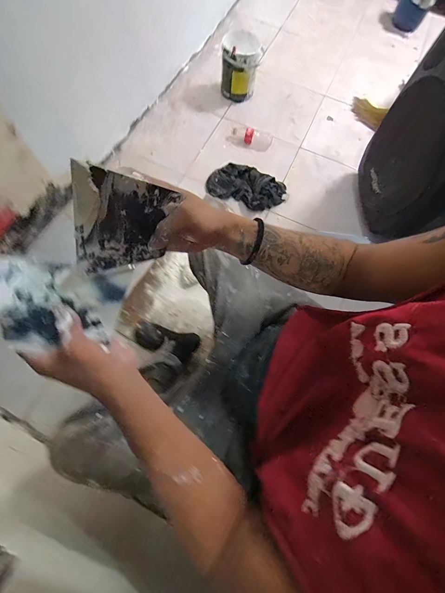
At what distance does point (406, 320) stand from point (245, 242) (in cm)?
19.2

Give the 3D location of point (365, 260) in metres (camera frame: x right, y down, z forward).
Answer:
(0.189, -0.048, 0.352)

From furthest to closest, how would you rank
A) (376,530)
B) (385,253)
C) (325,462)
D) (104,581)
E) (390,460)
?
(104,581) → (385,253) → (325,462) → (390,460) → (376,530)

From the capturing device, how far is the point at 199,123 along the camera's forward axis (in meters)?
1.273

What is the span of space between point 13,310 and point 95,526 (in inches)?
23.34

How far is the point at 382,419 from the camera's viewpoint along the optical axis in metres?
0.216

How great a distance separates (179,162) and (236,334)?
97.2 centimetres

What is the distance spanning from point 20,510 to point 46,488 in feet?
0.291

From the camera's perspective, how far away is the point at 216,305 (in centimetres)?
55.6

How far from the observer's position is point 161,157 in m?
1.187

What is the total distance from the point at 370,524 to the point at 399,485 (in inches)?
1.24

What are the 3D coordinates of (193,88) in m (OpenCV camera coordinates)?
(-0.152, -1.069, 1.374)

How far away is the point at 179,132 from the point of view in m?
1.239

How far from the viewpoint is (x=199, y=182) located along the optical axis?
3.816ft

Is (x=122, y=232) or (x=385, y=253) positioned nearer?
(x=122, y=232)

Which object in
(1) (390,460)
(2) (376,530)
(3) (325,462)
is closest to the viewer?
(2) (376,530)

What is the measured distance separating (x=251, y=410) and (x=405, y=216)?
1029mm

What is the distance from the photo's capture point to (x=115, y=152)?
1.156 metres

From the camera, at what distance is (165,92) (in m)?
1.309

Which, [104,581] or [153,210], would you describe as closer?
[153,210]

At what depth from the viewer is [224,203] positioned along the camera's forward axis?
110.4cm

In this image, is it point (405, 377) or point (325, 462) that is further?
point (325, 462)

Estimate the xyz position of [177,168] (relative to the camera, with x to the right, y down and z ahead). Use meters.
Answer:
(-0.195, -0.556, 1.160)
